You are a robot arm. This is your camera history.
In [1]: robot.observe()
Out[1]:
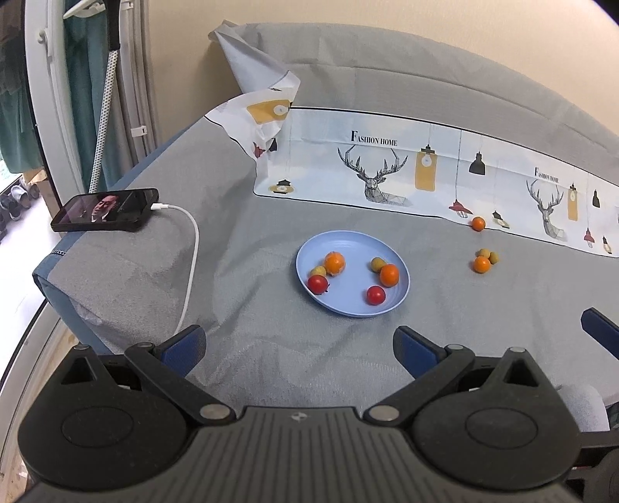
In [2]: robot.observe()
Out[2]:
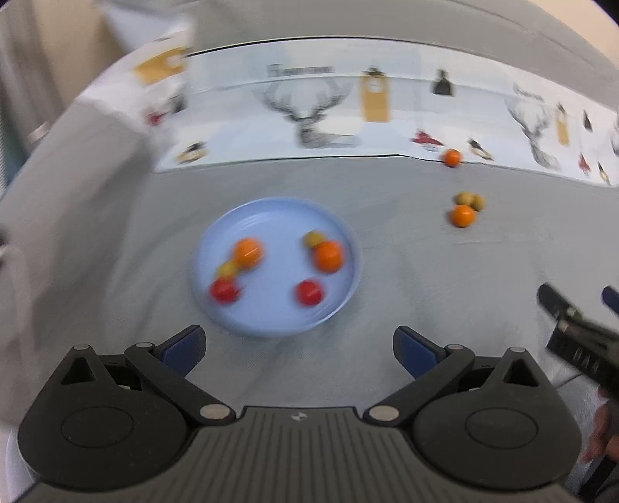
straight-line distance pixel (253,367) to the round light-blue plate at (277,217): 204 millimetres
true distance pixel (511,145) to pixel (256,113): 623 millimetres
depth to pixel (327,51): 476 millimetres
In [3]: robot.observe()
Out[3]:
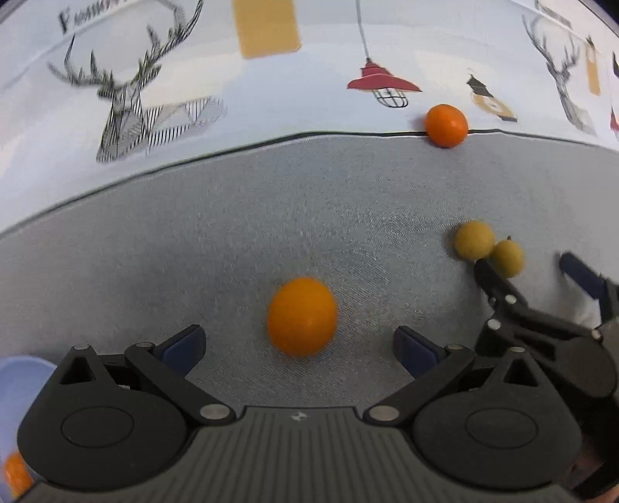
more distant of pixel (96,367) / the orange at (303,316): the orange at (303,316)
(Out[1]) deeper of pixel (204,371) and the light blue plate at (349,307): the light blue plate at (349,307)
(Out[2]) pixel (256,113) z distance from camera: 553 millimetres
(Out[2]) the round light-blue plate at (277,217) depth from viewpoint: 392 millimetres
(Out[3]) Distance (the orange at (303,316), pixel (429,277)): 87 millimetres
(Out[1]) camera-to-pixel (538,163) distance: 643 millimetres
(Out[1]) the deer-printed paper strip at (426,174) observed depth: 723 millimetres
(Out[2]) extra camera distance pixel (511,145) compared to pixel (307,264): 183 millimetres
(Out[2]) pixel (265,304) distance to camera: 323 millimetres
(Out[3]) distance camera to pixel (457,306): 159 millimetres
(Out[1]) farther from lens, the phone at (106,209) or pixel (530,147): pixel (530,147)
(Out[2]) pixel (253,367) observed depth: 280 millimetres
